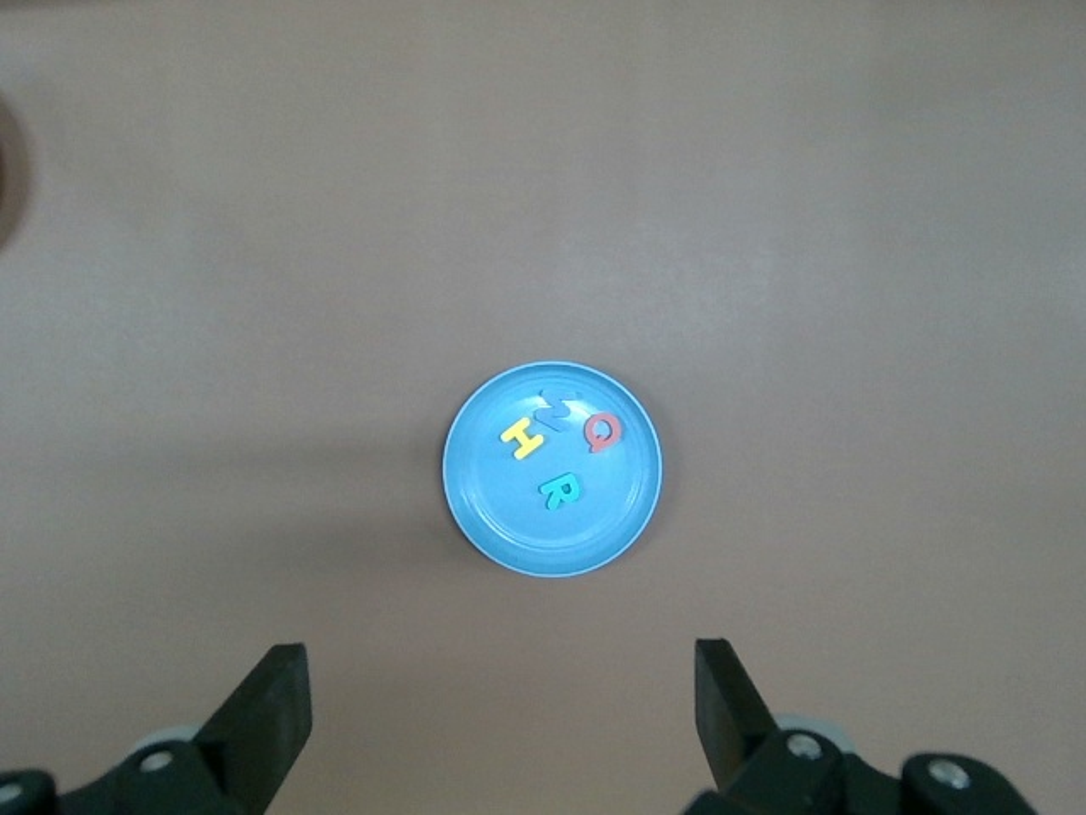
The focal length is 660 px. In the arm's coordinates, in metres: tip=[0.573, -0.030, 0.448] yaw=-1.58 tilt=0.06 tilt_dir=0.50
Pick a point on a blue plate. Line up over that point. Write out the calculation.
Blue plate: at (552, 471)
Where the gripper would land: (543, 441)
Gap right in the image ≈ 0.007 m
Gap up in the image ≈ -0.027 m
Image right, in the arm's axes = (cos(yaw), sin(yaw)) = (cos(-1.58), sin(-1.58)) = (-0.009, -1.000)
Image up, in the arm's axes = (-sin(yaw), cos(yaw)) = (1.000, -0.009)
Move = gap right × image right + gap up × image up = 0.007 × (-0.009, -1.000) + (-0.027) × (1.000, -0.009) = (-0.027, -0.007) m
New position = tip + move = (0.573, -0.030) + (-0.027, -0.007) = (0.546, -0.037) m
Distance to move = √((-0.027)² + (-0.007)²) = 0.028 m
Lined up before the move (within 0.02 m)? 0.028 ≥ 0.02, so no
